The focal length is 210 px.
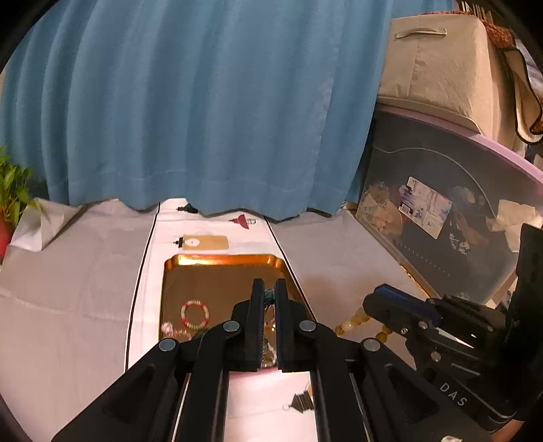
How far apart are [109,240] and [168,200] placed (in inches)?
9.37

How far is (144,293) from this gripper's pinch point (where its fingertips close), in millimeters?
311

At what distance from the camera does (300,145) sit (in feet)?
1.602

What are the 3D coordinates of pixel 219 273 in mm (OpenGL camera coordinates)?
(-102, -85, -413)

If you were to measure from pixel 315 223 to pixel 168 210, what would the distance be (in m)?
0.462

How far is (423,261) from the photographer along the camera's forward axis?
462mm

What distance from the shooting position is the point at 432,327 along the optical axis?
0.092 m

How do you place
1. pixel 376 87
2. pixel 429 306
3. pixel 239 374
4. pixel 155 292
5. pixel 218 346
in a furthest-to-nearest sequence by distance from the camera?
pixel 376 87 → pixel 155 292 → pixel 239 374 → pixel 429 306 → pixel 218 346

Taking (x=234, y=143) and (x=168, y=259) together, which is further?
(x=234, y=143)

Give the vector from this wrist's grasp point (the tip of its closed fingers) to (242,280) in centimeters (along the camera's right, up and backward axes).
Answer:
(-5.4, -6.3, -28.1)

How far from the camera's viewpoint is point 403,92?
0.368 meters

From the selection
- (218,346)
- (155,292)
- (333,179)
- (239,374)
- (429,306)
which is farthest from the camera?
(333,179)

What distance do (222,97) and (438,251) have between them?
649 millimetres

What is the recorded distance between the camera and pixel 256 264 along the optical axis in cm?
45.9

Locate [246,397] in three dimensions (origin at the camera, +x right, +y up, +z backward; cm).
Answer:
(-3.1, -22.4, -21.8)

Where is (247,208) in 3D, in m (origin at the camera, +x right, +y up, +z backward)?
(-0.064, 0.068, -0.599)

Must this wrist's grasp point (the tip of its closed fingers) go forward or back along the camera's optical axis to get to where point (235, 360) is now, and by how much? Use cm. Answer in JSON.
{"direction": "back", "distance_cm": 6.4}

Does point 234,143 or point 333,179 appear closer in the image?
point 234,143

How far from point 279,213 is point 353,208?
0.364 meters

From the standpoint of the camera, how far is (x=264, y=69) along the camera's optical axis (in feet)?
1.268

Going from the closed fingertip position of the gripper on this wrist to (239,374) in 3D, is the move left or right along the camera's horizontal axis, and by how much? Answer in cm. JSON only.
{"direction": "left", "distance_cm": 4.3}

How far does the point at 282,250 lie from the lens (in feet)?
1.696

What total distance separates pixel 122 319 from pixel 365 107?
2.488 ft

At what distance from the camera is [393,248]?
1.893 ft

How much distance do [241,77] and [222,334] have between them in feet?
1.653

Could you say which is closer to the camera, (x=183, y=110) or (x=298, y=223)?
(x=183, y=110)

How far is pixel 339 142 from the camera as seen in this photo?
0.560 m
